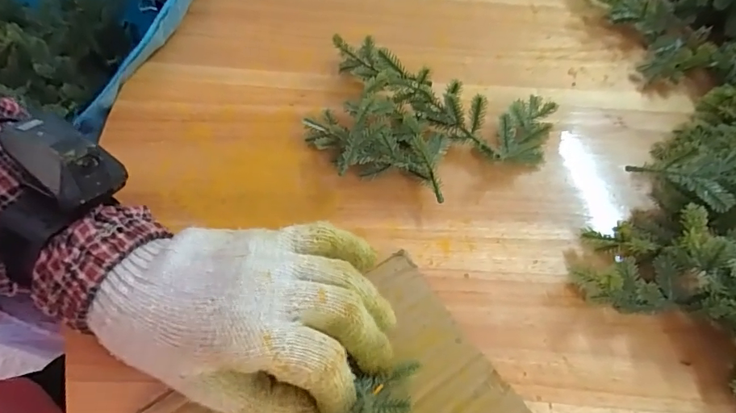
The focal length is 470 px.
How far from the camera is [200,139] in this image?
0.35 m

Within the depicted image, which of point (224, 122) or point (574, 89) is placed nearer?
point (224, 122)

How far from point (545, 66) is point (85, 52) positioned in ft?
1.51

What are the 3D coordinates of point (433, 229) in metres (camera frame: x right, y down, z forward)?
(0.045, 0.016, 0.321)

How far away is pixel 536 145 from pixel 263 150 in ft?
0.66

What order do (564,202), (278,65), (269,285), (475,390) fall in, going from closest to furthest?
1. (269,285)
2. (475,390)
3. (564,202)
4. (278,65)

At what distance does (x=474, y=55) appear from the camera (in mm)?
429

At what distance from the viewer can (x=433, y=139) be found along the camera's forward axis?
0.34 meters

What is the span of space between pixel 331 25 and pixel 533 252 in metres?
0.27

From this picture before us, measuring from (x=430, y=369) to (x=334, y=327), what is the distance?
0.232 ft

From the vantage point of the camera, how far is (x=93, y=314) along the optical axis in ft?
0.72

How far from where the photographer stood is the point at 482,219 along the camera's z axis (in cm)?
32.7

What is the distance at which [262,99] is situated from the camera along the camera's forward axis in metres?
0.38

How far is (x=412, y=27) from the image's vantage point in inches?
17.47

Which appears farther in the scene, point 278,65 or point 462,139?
point 278,65

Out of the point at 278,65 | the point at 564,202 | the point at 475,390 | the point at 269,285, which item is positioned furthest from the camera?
the point at 278,65

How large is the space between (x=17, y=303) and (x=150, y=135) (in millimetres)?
294

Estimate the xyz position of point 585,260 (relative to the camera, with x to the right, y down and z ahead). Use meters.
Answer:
(0.145, 0.036, 0.314)

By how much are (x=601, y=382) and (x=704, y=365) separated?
6.7 centimetres

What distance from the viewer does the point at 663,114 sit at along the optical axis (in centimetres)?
39.8

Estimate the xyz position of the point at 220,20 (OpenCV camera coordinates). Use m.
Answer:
(-0.135, -0.170, 0.431)

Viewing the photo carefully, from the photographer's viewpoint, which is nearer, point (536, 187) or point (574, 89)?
point (536, 187)

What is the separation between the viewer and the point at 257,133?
36.0 cm
